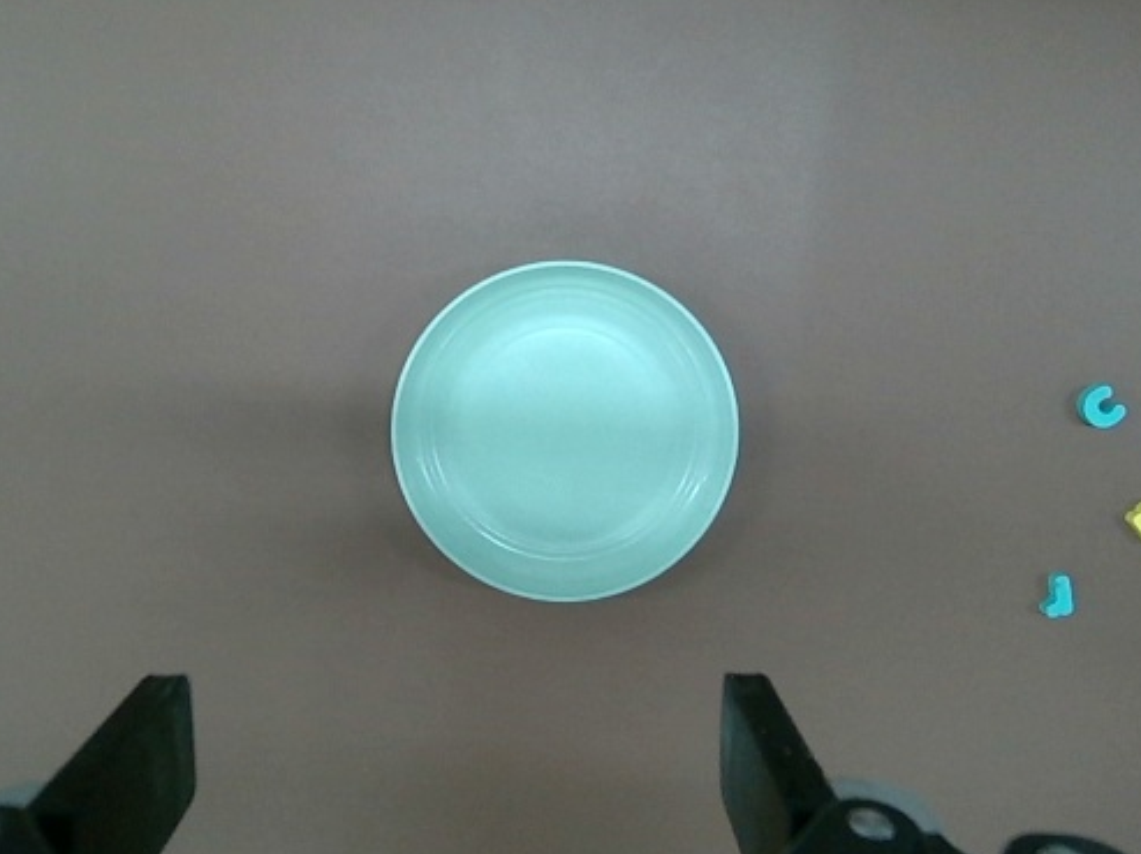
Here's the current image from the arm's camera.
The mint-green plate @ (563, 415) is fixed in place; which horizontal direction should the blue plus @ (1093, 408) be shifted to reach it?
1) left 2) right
1)
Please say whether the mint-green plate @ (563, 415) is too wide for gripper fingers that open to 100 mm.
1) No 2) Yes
2)
